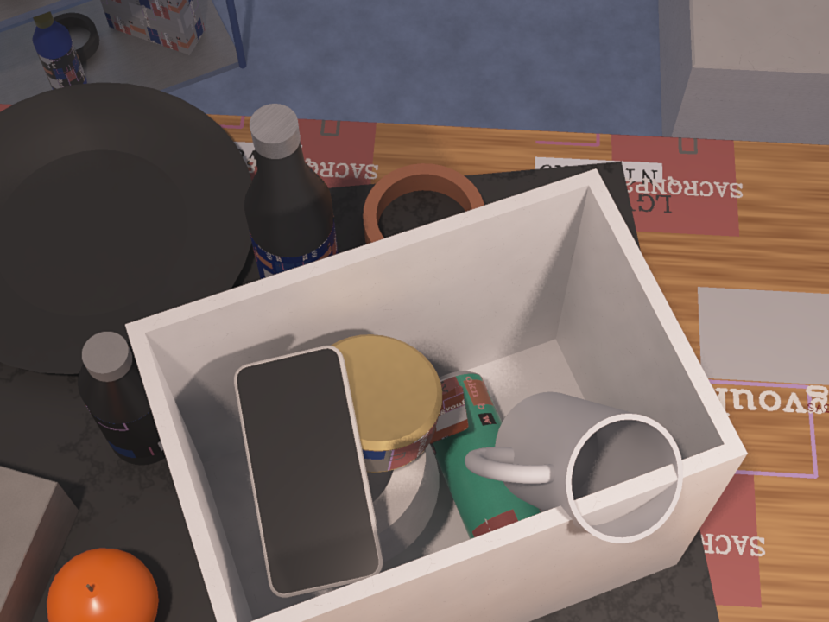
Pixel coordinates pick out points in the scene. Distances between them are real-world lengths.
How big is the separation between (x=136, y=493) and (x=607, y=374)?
1.144 ft

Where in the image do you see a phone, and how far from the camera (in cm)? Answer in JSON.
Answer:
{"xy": [307, 472], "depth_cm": 75.4}

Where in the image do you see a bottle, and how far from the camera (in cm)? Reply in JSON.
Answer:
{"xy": [119, 399], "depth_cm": 84.3}

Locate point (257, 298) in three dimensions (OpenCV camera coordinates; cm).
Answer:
(-9.2, -0.7, 75.3)

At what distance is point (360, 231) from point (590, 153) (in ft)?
0.67

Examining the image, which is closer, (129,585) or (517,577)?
(517,577)

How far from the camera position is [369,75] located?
2241 millimetres

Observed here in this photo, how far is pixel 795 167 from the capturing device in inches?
41.35

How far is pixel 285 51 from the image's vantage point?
2.27 metres

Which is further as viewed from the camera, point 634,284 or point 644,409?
point 644,409

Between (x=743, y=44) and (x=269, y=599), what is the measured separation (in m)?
1.35

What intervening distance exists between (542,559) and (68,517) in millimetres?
358

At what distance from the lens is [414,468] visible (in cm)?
80.3

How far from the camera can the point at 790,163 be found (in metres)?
1.05

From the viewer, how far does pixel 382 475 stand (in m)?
0.93

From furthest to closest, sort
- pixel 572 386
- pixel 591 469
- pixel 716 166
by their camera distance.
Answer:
1. pixel 716 166
2. pixel 572 386
3. pixel 591 469

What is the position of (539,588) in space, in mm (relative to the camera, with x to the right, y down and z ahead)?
(79, 175, 803)

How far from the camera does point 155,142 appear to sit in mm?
1054

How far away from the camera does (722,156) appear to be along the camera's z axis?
3.462ft
